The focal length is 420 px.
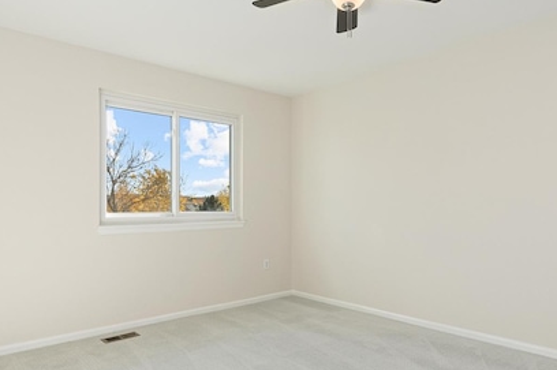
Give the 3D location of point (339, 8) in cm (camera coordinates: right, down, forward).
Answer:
(34, -98, 242)

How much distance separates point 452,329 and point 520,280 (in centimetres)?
73

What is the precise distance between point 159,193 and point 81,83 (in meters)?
1.19

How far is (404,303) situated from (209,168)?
2436 mm

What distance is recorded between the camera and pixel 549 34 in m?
3.06

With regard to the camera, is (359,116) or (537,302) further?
(359,116)

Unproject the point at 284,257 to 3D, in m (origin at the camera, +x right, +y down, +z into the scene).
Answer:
(0.08, 0.89, 5.10)

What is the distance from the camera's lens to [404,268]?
3916 millimetres

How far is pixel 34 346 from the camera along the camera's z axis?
10.6 feet

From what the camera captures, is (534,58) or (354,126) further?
(354,126)

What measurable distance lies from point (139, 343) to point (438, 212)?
275 centimetres

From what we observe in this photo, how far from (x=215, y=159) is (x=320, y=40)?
70.9 inches

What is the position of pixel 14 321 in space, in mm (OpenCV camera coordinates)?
(-2000, 1039, 3177)

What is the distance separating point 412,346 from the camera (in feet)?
10.5

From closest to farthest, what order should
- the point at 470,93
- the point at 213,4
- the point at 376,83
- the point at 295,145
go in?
the point at 213,4, the point at 470,93, the point at 376,83, the point at 295,145

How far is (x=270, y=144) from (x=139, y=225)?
1829 millimetres

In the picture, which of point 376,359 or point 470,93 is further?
point 470,93

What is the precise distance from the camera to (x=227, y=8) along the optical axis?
2951mm

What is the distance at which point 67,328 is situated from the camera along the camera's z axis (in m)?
3.42

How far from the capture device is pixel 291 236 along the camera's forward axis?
5.16 meters

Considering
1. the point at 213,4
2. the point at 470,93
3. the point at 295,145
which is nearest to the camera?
the point at 213,4

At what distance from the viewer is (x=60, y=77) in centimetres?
350

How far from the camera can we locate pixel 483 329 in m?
3.32
